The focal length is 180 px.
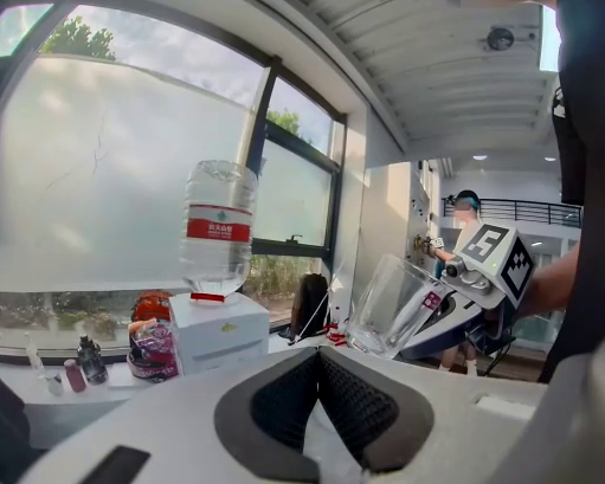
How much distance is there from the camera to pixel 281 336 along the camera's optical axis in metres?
1.27

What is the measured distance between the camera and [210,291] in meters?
0.53

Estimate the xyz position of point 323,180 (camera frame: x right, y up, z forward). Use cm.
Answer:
(19.9, 59.7, 167.4)

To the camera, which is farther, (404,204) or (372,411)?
(404,204)

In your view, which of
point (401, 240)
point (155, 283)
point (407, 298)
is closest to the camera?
point (407, 298)

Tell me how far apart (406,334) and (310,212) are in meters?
1.49

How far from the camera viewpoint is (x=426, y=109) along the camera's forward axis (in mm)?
1670

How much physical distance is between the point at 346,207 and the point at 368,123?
971 millimetres

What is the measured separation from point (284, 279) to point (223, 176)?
116.4cm

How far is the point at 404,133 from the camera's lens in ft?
7.17

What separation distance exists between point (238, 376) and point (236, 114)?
1474 mm

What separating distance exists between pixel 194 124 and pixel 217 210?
868 mm

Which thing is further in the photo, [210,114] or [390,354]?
[210,114]

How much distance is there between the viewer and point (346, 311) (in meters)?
1.47

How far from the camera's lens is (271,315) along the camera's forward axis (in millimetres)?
1478

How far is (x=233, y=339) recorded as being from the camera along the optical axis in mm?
507

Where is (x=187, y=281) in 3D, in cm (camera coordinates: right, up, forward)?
(-37.1, -12.1, 52.0)

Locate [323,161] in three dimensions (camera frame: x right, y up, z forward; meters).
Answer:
(0.191, 0.760, 1.602)

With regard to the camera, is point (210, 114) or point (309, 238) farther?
point (309, 238)

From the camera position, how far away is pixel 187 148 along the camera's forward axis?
0.93m

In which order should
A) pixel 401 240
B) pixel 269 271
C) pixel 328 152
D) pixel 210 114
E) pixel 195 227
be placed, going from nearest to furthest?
pixel 195 227, pixel 210 114, pixel 401 240, pixel 269 271, pixel 328 152

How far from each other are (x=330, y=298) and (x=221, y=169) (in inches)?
56.69

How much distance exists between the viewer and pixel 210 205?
50.7 cm
